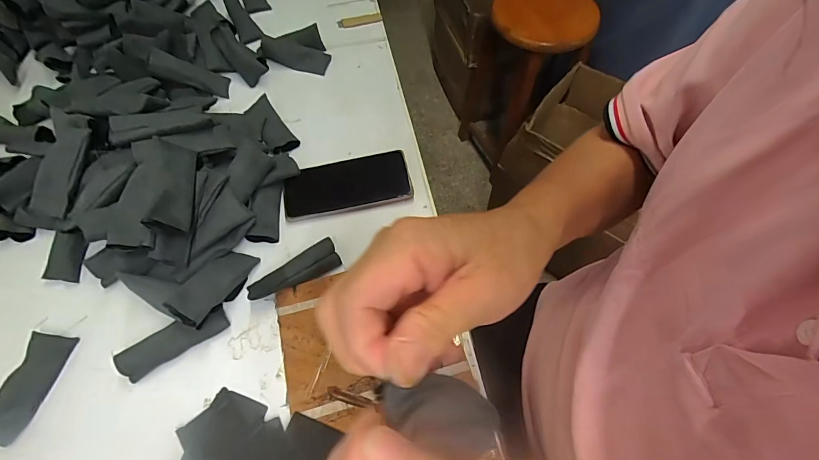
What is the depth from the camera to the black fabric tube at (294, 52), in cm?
61.7
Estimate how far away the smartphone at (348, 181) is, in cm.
49.9
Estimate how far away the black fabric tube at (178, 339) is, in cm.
40.3
